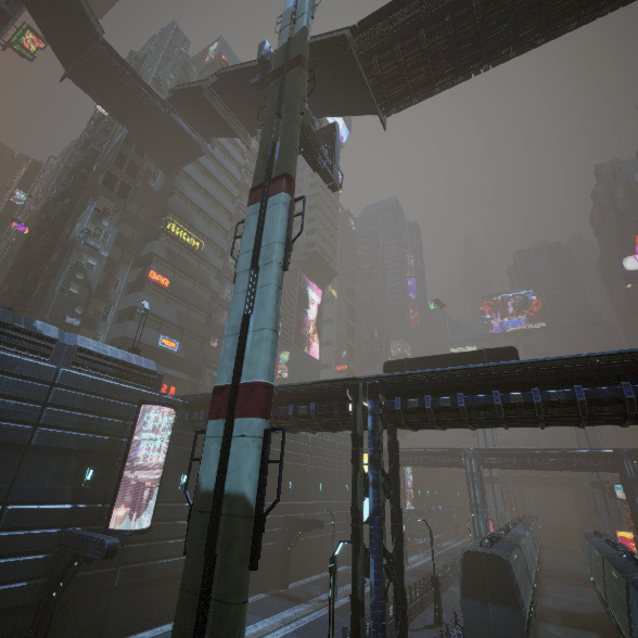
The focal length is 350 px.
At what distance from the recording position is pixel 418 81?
19264 mm

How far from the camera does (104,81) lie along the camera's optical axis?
2978 cm

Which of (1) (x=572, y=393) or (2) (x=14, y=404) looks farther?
(2) (x=14, y=404)

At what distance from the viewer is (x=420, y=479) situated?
65463 millimetres

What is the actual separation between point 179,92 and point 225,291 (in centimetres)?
2334

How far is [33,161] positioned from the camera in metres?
47.4

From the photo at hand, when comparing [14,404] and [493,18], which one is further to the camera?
[493,18]

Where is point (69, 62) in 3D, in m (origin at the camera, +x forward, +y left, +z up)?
(28.73, 21.38, 22.03)

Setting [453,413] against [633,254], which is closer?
[453,413]

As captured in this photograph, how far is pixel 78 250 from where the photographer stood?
2886 centimetres

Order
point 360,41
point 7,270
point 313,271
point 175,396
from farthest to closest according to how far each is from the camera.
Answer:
point 313,271
point 7,270
point 175,396
point 360,41

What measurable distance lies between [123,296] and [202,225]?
12570 millimetres

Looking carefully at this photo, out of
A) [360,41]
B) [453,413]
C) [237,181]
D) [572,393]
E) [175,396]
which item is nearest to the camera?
[572,393]

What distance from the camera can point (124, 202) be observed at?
111 ft

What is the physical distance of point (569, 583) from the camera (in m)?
41.6

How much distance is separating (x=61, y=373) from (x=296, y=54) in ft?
68.1

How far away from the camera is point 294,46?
63.0ft

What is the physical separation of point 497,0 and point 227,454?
22.9 meters

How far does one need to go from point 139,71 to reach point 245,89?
2431 cm

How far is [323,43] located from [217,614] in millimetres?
26110

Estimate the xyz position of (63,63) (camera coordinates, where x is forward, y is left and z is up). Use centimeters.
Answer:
(2895, 2211, 2211)

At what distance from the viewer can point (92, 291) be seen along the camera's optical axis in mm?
29820

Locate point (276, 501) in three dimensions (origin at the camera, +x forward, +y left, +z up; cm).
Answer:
(931, 115, -483)
